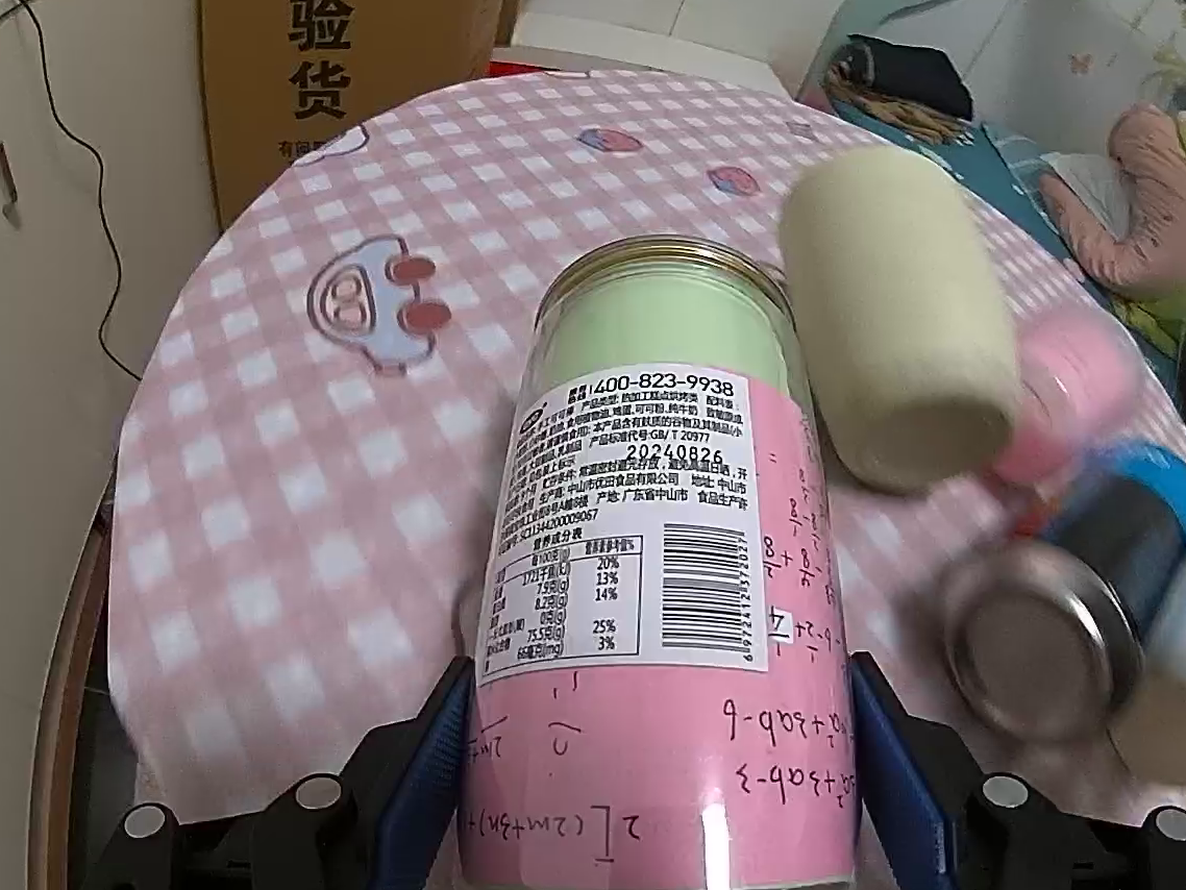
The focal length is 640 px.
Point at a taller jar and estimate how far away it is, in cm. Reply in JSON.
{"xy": [662, 772], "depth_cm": 7.4}
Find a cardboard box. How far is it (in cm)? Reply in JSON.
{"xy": [303, 5], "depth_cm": 58.4}
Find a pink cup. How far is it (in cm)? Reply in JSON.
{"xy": [1079, 363], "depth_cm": 19.8}
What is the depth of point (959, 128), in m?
1.258
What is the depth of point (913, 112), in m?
1.200
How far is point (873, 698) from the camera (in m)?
0.096
